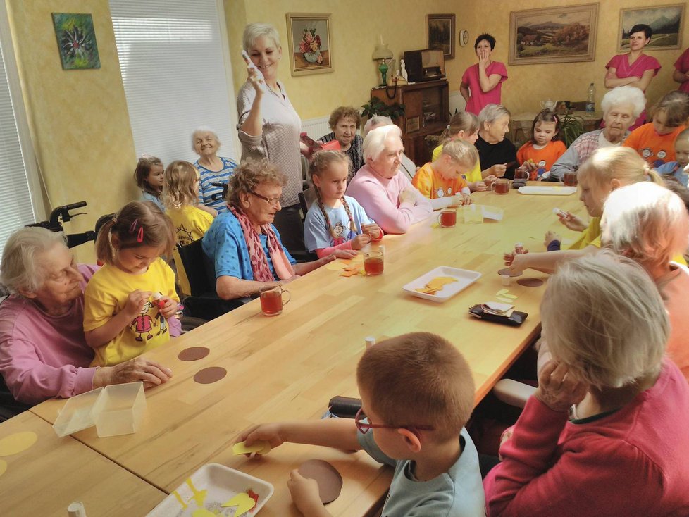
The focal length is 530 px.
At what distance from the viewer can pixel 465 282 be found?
2168 mm

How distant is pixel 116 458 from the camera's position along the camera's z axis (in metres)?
1.28

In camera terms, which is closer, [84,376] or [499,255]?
[84,376]

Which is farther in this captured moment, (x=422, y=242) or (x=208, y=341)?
(x=422, y=242)

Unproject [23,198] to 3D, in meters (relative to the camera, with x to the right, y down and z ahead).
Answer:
(-2.33, -0.43, 3.88)

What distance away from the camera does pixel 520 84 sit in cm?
810

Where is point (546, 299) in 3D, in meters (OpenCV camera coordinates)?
(0.42, 0.08, 1.11)

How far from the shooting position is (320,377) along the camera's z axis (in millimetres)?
1572

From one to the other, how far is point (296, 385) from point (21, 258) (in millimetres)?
960

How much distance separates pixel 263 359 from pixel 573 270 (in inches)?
38.9

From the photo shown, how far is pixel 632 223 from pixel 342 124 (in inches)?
131

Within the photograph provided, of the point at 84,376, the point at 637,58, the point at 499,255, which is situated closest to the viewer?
the point at 84,376

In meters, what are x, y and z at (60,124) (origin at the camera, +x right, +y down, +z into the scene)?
(-2.04, -0.97, 3.85)

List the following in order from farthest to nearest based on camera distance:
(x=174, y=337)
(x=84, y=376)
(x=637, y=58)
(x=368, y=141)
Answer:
(x=637, y=58)
(x=368, y=141)
(x=174, y=337)
(x=84, y=376)

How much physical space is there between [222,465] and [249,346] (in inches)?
23.7

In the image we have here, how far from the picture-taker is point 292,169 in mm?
3541

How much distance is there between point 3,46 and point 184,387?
3.24 metres

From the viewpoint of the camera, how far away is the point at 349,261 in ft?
8.35

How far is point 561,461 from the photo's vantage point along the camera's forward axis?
1081 mm

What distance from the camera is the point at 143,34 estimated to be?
14.5 ft

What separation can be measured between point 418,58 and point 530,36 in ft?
7.16

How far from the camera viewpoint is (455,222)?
3.06m

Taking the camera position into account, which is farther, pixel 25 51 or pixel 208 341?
pixel 25 51
